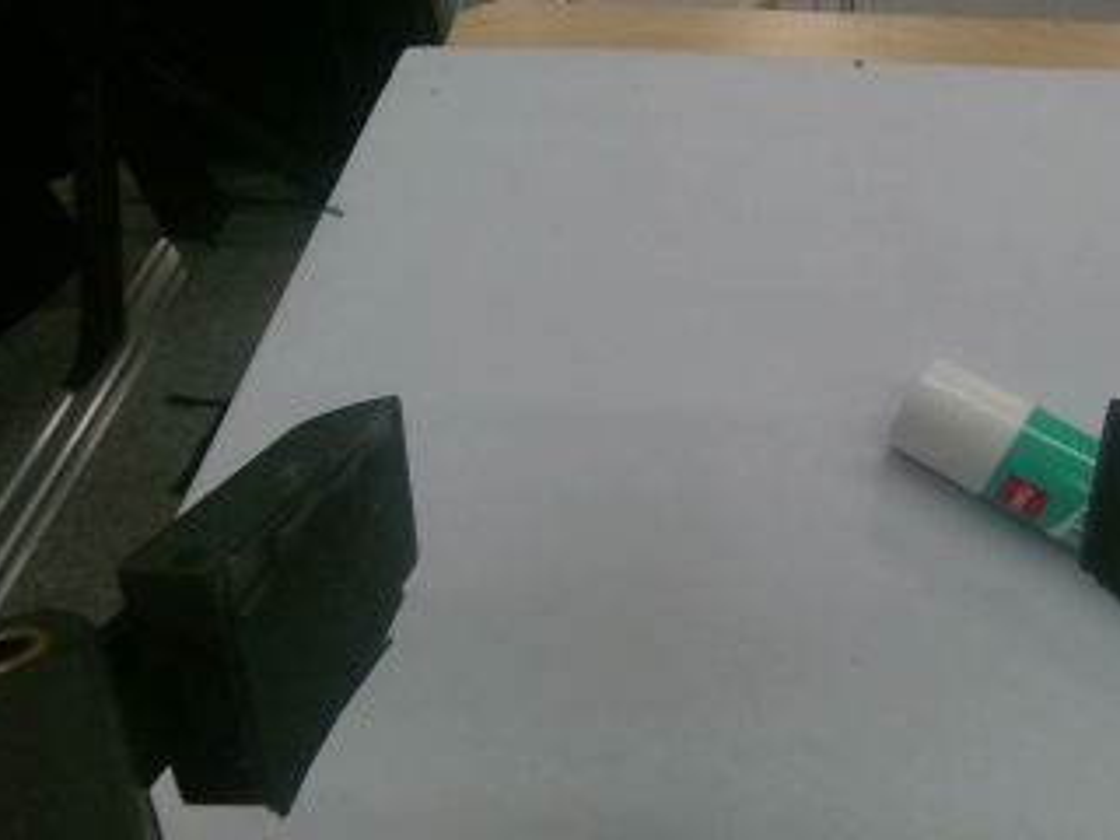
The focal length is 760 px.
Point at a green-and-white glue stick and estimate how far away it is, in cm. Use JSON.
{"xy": [971, 428], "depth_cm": 17.8}
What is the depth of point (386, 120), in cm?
29.8
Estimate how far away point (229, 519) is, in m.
0.065
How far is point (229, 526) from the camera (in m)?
0.063
